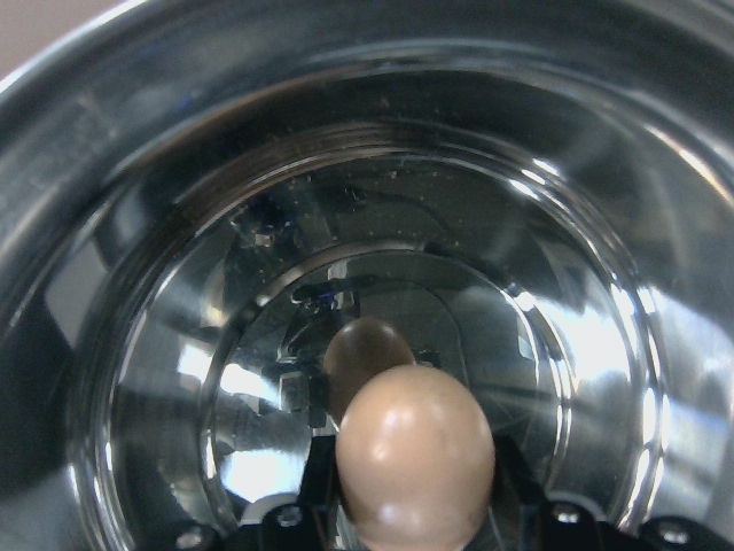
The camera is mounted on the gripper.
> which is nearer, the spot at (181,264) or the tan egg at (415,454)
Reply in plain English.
Of the two, the spot at (181,264) and the tan egg at (415,454), the one nearest the camera is the tan egg at (415,454).
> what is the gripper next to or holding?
the gripper is holding a tan egg over a shiny, round metal surface.
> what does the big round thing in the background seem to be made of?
shiny metal, maybe stainless steel
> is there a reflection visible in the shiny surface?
yes, the shiny surface shows reflections.
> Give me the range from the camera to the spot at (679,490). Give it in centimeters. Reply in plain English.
Seen from the camera, the spot at (679,490) lies at a depth of 18.5 centimeters.
